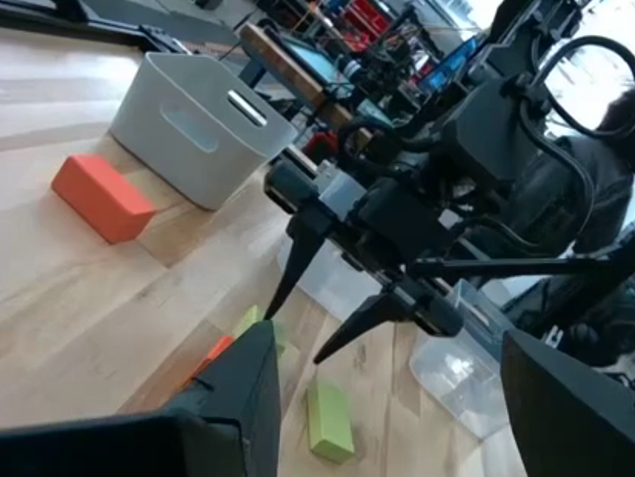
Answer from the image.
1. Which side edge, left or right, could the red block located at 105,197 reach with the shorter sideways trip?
left
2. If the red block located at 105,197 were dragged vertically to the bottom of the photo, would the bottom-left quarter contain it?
yes
